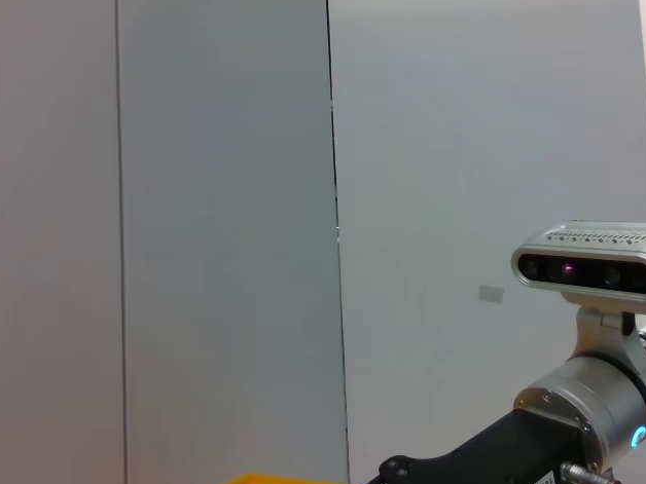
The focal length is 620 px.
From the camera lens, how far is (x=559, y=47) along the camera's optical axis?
825 millimetres

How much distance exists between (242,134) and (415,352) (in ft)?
1.236

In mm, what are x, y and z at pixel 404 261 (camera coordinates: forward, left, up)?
(862, -112, -27)

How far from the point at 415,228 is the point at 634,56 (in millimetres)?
345

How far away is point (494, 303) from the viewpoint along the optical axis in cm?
82.0

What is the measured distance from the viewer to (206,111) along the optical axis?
63.5 cm

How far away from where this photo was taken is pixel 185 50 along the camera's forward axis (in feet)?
2.015

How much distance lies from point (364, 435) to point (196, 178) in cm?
44.7

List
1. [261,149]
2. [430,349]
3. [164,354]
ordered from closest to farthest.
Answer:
[164,354], [261,149], [430,349]

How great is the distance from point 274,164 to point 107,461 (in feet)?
1.282

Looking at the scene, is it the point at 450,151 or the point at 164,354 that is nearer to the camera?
the point at 164,354

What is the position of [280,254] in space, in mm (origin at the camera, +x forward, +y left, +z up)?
(740, 51, -15)

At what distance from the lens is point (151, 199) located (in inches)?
21.57

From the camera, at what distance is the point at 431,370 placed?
83.8 cm

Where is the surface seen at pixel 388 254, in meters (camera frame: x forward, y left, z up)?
(0.870, -0.091, -0.017)

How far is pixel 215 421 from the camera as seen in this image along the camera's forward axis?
598 millimetres

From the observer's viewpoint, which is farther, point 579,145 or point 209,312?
point 579,145

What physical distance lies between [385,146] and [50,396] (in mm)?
580

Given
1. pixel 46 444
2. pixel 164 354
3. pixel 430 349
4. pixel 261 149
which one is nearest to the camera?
pixel 46 444

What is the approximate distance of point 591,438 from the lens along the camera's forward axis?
0.306 meters

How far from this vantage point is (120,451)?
0.489 m

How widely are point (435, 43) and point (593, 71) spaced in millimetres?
207
